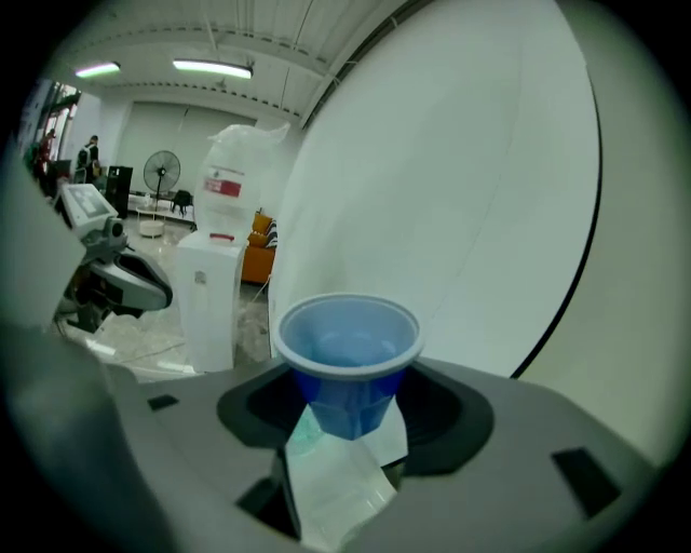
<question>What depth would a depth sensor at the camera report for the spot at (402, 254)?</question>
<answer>222 mm</answer>
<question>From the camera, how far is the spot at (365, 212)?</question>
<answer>322 mm</answer>
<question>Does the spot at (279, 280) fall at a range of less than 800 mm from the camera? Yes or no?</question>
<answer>No</answer>
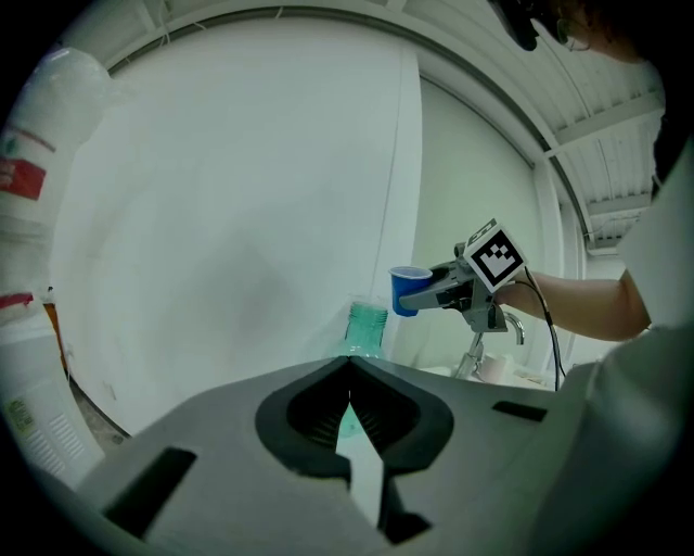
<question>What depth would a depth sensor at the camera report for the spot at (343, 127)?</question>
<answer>367 mm</answer>
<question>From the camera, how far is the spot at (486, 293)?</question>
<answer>174 mm</answer>
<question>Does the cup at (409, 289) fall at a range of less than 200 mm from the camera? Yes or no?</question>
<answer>No</answer>
